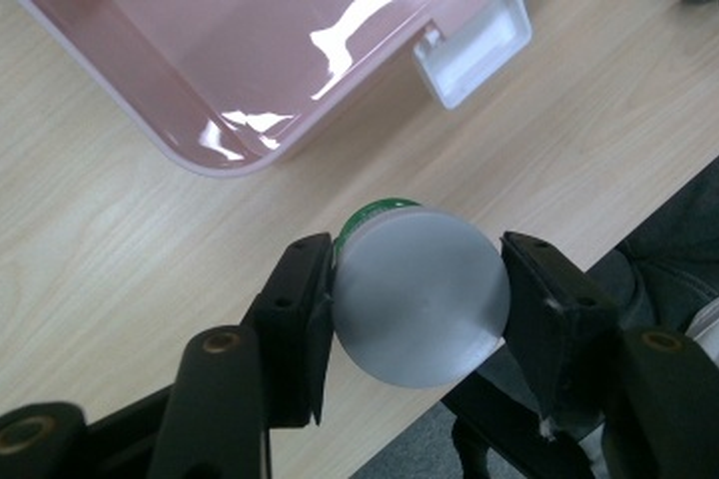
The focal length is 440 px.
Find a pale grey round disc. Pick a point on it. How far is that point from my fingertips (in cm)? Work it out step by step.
Where the fingertips would meet: pixel (412, 268), depth ≈ 11.4 cm
Pale grey round disc: pixel (420, 294), depth ≈ 9.5 cm
Forward = object depth − fingertip depth = 9.5 − 11.4 = -1.9 cm
Right of the fingertips ≈ 0.0 cm
Down from the fingertips ≈ 0.4 cm
Total distance = √(forward² + right² + down²) = √((-1.9)² + 0.0² + 0.4²) = 1.9 cm
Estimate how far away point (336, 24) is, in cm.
25.3
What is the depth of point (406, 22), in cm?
25.6
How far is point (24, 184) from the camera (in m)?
0.247
